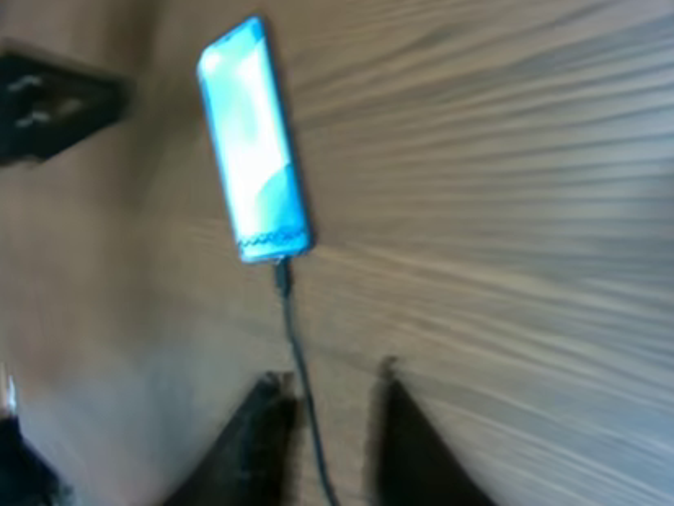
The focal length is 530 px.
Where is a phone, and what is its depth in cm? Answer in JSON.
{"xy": [235, 66], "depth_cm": 36.2}
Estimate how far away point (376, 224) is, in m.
0.31
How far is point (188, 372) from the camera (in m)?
0.48
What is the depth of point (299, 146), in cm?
34.7
